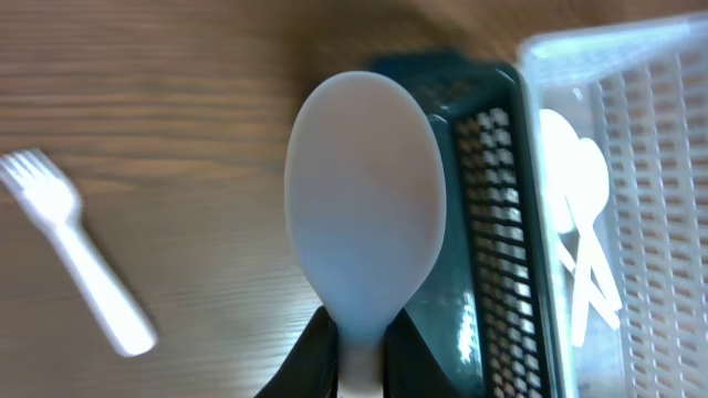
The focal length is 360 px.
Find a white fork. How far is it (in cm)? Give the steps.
Location: (42, 189)
Opposite edges: (16, 151), (149, 349)
Apparent span = √((149 − 16)² + (349 − 151)²) = 239 px
Physical span ≈ 16.6 cm
Distance = focal length × physical span / apparent span = 360 × 16.6 / 239 = 25.0 cm
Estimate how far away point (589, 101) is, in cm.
30.3
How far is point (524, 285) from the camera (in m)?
0.232
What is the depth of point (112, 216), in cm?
25.7
